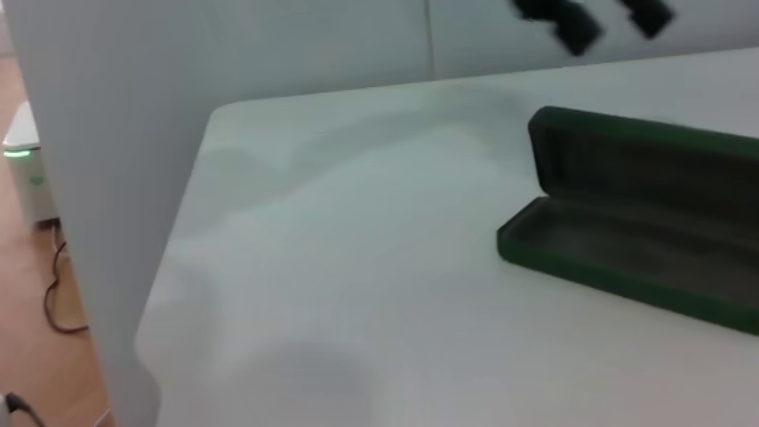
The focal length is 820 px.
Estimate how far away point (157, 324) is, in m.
0.466
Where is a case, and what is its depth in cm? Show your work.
Location: (673, 217)
Endpoints: (637, 299), (686, 129)
Apparent span = √((686 - 637)² + (299 - 129)²) = 177 px
True span ≈ 10.9 cm
Depth = focal length × true span / apparent span = 820 × 10.9 / 177 = 50.5 cm
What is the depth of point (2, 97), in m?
3.054
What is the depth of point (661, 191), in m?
0.518
